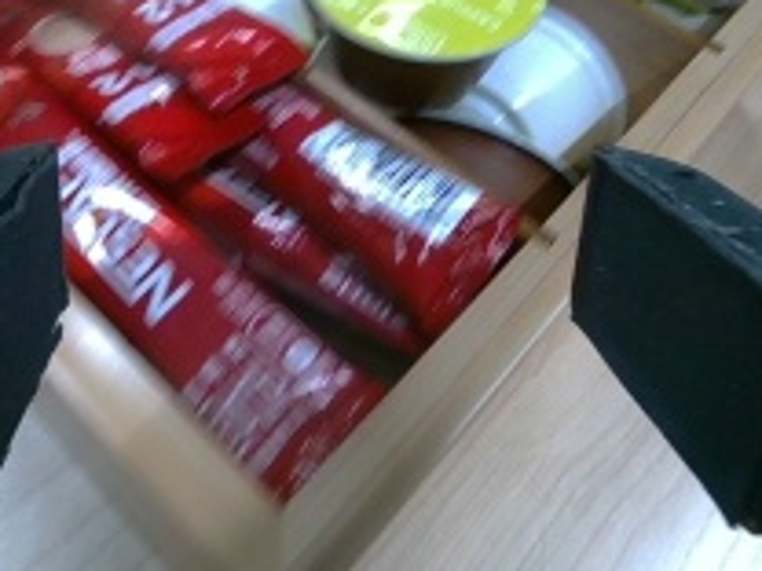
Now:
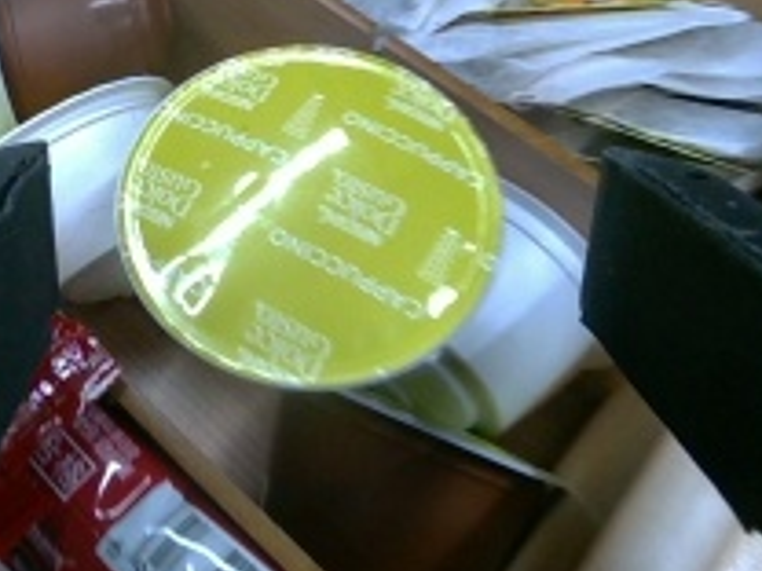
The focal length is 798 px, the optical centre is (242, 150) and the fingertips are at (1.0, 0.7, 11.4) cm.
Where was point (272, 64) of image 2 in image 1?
out of view
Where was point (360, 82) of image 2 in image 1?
out of view
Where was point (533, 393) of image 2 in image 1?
[558, 147]
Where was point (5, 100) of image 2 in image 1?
out of view
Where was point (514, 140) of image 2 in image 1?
out of view
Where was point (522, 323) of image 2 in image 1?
[551, 94]
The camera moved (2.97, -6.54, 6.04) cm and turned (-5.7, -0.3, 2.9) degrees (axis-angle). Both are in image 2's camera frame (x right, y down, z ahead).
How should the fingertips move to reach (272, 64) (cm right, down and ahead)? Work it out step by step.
Same point in image 1: out of view, so can't triangulate
Depth by eye ≈ 12.2 cm
Right of the camera = (x - centre x) · depth / focal length = (272 - 242) · 12.2 / 798 = 0.5 cm
Down from the camera = (y - centre y) · depth / focal length = (64 - 150) · 12.2 / 798 = -1.3 cm
Offset = (right, down, depth) - fingertips = (0.5, -1.3, 12.2) - (1.0, 0.7, 11.4) = (-0.5, -2.0, 0.8) cm
Is that point where the fingertips would close? maybe
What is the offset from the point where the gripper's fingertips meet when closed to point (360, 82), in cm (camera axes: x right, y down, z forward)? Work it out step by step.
Same point in image 1: out of view, so can't triangulate
Depth by eye ≈ 12.0 cm
Right of the camera = (x - centre x) · depth / focal length = (360 - 242) · 12.0 / 798 = 1.8 cm
Down from the camera = (y - centre y) · depth / focal length = (82 - 150) · 12.0 / 798 = -1.0 cm
Offset = (right, down, depth) - fingertips = (1.8, -1.0, 12.0) - (1.0, 0.7, 11.4) = (0.8, -1.7, 0.6) cm
Is that point where the fingertips would close? maybe
